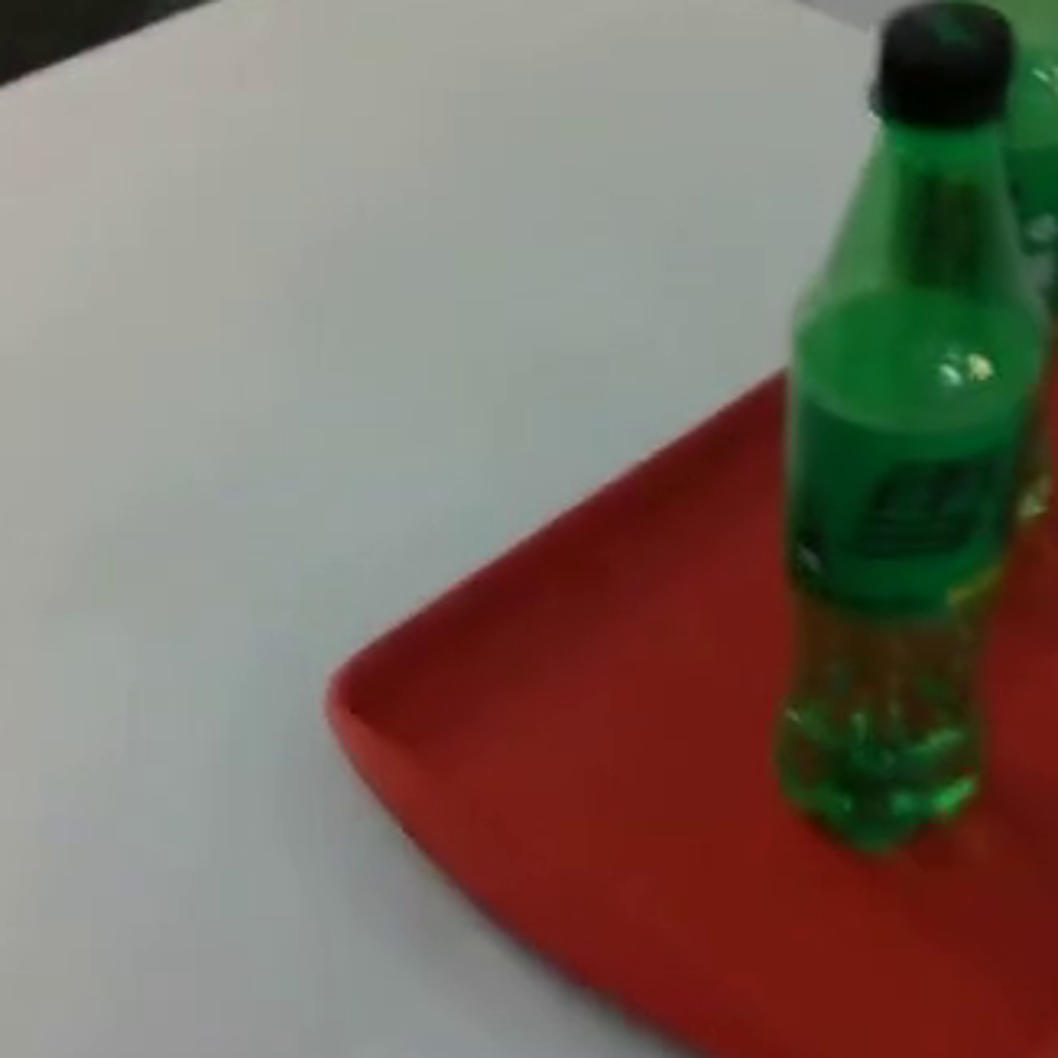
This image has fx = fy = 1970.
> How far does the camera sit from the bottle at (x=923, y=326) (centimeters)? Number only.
45.7
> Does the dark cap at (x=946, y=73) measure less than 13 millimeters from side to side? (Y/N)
N
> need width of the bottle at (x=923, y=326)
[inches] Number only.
2.2
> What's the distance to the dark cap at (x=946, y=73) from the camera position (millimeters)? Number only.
419
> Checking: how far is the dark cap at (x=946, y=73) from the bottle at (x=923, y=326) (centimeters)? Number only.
5.9
